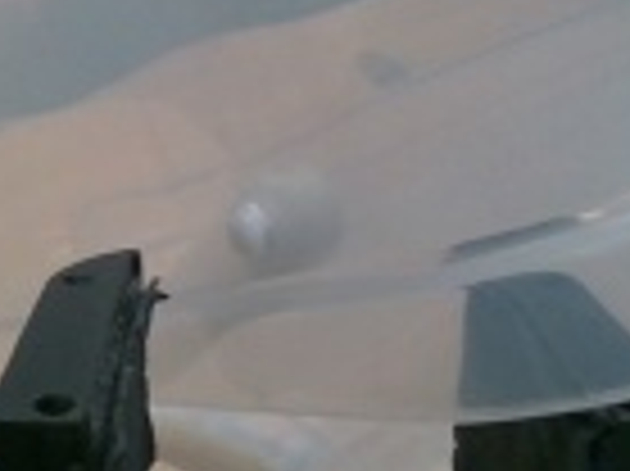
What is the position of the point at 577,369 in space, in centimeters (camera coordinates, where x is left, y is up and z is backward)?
(-2.2, -1.1, -8.5)

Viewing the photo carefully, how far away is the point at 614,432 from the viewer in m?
0.08

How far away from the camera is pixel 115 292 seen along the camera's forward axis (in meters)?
0.10

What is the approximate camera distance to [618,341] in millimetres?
86

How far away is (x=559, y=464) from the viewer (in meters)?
0.08

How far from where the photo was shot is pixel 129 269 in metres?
0.11

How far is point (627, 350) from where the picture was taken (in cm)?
8.6

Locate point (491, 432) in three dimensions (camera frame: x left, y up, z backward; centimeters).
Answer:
(-1.8, -2.0, -10.1)

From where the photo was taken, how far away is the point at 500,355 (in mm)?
89

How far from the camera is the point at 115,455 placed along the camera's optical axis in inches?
3.17

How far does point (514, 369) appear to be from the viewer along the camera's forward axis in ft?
0.29
